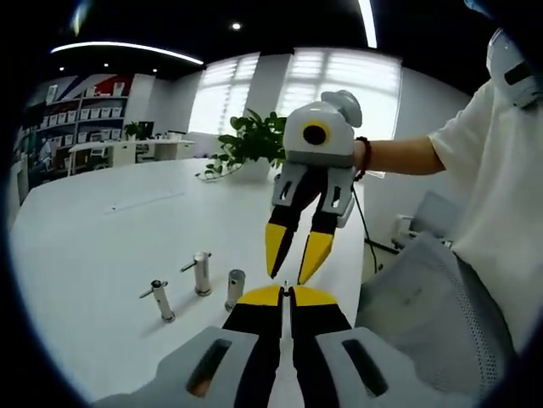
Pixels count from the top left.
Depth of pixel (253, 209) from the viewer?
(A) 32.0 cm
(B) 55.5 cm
(B)
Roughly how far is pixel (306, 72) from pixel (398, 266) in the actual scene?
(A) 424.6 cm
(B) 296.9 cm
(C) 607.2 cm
(B)
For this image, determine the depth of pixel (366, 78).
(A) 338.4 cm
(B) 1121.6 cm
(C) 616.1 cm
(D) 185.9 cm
(D)
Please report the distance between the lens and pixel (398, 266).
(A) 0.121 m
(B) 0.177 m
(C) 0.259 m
(C)
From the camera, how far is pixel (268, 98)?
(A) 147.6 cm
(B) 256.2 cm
(B)
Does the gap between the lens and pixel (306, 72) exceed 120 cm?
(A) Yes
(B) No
(A)
